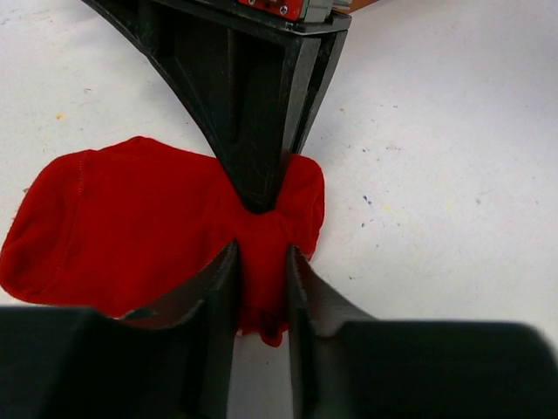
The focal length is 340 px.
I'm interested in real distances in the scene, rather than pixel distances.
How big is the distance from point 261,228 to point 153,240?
50mm

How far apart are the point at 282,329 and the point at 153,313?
0.09 meters

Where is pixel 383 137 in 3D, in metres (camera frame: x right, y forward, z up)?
(0.067, 0.217, 0.047)

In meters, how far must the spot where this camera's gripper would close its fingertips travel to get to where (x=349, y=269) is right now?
0.05

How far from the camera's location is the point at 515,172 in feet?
0.75

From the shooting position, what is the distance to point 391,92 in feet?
0.77

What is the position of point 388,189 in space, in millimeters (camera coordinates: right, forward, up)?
(65, 201, 13)

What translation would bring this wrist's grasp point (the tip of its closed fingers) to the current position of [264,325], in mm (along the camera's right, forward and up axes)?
(0, 0, -32)

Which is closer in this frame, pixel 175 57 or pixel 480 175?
pixel 175 57

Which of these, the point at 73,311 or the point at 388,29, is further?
the point at 388,29

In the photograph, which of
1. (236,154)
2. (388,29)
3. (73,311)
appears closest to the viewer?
(73,311)

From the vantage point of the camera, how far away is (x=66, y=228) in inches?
5.83

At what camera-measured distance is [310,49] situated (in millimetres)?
109

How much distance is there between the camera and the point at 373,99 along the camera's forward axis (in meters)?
0.23

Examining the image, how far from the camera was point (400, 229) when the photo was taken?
7.55 inches

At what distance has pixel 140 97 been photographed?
0.633 ft

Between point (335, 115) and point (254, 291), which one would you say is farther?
point (335, 115)

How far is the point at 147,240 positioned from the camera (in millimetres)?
154

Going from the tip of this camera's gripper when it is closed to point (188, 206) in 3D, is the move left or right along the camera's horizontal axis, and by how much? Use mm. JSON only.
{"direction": "left", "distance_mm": 36}

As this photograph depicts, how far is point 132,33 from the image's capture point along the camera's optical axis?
0.13 meters

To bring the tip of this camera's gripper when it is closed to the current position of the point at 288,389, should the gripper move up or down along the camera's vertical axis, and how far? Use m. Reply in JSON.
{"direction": "down", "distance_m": 0.059}

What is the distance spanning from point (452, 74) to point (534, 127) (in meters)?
0.07

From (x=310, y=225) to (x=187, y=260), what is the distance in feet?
0.19

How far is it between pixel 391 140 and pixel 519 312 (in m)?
0.12

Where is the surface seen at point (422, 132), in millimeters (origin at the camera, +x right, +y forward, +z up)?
(96, 226, 53)

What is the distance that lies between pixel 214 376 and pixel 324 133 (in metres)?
0.16

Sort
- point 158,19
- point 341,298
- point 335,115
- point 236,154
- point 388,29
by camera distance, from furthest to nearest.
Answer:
point 388,29
point 335,115
point 236,154
point 158,19
point 341,298
